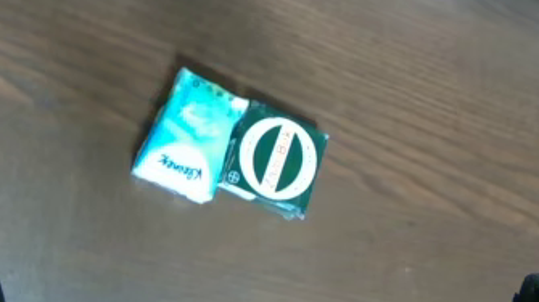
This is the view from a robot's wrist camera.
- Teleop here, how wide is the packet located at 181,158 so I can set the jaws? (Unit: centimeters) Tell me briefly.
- The real-world width of the packet located at 181,158 is close to 5 centimeters.
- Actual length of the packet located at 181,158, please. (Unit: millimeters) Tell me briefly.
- The estimate for the length of the packet located at 181,158 is 73 millimeters.
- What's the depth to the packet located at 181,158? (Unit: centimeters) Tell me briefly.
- The packet located at 181,158 is at a depth of 33 centimeters.
